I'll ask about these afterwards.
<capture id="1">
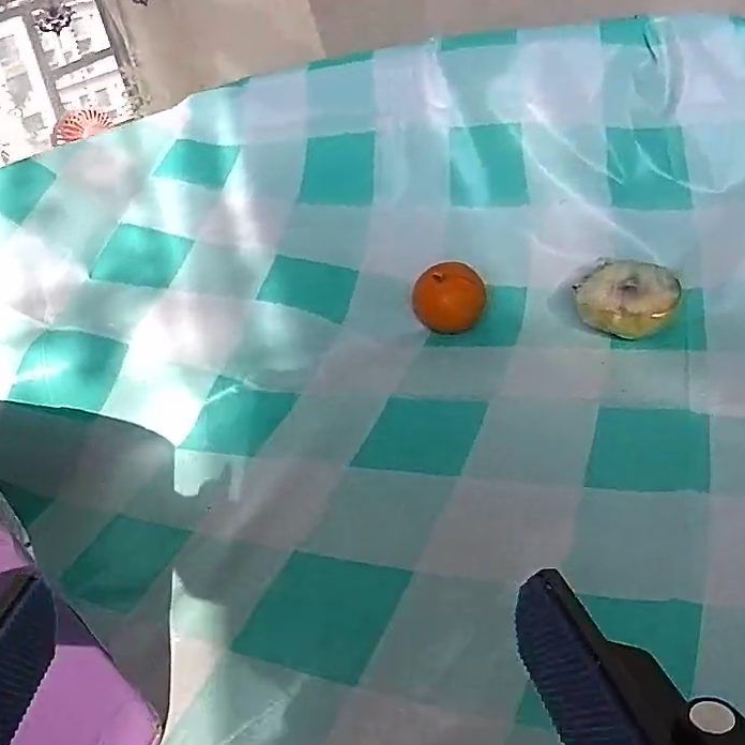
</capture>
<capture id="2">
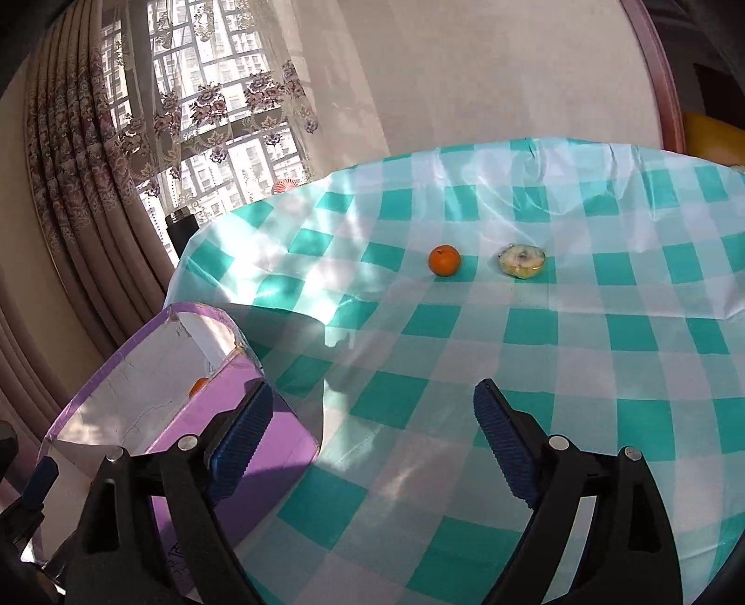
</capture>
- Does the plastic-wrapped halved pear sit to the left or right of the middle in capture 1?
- right
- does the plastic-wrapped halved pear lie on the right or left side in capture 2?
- right
